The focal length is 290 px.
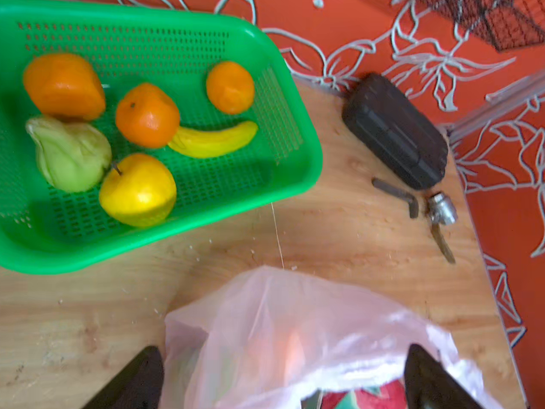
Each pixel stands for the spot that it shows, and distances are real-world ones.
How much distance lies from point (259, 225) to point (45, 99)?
0.294 meters

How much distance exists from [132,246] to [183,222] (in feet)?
0.164

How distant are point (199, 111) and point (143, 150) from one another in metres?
0.109

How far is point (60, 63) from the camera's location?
31.8cm

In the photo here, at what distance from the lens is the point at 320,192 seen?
0.521 meters

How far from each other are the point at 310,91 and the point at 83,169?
1.440 feet

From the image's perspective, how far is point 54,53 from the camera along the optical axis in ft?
1.064

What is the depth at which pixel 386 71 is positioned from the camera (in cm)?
62.1

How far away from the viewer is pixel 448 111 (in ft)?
2.519

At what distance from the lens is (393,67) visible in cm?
61.2

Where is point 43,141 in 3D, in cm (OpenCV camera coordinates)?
(-22.1, -5.7, 28.3)

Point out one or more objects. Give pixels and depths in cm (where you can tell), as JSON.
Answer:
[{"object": "banana", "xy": [214, 140], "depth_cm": 41.5}, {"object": "yellow fruit", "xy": [138, 190], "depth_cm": 30.8}, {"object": "knobbly green fruit", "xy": [70, 155], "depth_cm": 30.2}, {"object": "plastic bag", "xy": [286, 317]}]

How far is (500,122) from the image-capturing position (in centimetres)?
73.9

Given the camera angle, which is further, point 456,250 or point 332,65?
point 456,250

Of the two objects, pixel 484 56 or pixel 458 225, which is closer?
pixel 484 56

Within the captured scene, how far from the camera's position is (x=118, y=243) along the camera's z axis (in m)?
0.266

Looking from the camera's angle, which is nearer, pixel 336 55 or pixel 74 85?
pixel 74 85

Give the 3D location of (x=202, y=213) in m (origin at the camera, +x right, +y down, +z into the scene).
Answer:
(-0.073, 0.008, 0.309)
